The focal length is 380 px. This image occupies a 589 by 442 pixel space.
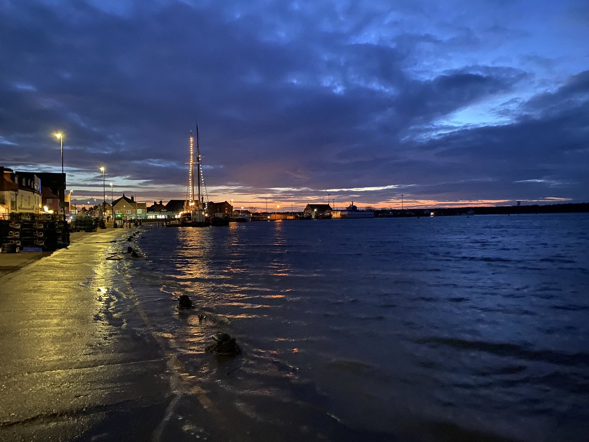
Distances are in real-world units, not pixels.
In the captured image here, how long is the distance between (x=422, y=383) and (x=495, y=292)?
1083 centimetres

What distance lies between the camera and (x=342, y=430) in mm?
4559

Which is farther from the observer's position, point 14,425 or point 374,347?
point 374,347

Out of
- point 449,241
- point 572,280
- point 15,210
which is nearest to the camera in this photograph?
point 572,280

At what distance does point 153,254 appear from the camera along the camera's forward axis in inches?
1241

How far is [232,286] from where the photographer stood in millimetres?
15555

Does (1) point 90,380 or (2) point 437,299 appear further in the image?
(2) point 437,299

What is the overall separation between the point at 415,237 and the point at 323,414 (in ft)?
198

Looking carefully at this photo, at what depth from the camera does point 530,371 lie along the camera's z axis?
688cm

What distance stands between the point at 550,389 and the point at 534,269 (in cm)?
1958

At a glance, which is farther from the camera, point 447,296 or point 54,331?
point 447,296

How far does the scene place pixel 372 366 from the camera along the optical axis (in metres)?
6.84

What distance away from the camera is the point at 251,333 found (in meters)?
8.48

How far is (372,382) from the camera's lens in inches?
239

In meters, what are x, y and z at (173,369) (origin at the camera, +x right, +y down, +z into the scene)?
(-1.87, 2.29, 5.90)

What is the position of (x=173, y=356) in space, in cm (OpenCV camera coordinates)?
(-205, 229, 644)

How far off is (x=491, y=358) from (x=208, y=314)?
21.8 ft

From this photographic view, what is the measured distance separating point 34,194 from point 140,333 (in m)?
53.6

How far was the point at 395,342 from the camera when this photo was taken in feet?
27.3

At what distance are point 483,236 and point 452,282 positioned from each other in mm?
50516

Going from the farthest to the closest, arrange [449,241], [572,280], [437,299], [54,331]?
[449,241]
[572,280]
[437,299]
[54,331]

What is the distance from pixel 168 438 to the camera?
13.3ft

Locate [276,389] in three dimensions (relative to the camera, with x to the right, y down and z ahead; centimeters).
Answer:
(-26, 244, 555)
